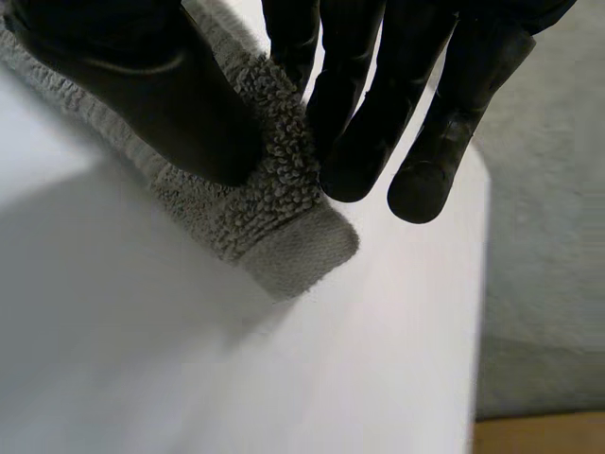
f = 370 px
Prompt: Does the spot at pixel 559,167 appear closer to the camera than the spot at pixel 589,400 in this picture? (Y/N)
Response: Y

Prompt: Guess how far the spot at pixel 387,286 is from the lens.
Response: ~25.8 cm

Prompt: What depth would a depth sensor at the camera report for the spot at pixel 256,22?
Response: ~28.5 cm

Prompt: Give me the depth of the spot at pixel 246,348.
Response: ~16.0 cm

Prompt: Need depth of the spot at pixel 232,303 from the camera.
Response: ~16.4 cm

Prompt: Compute the depth of the spot at pixel 55,125 in camera coordinates.
Response: ~13.7 cm

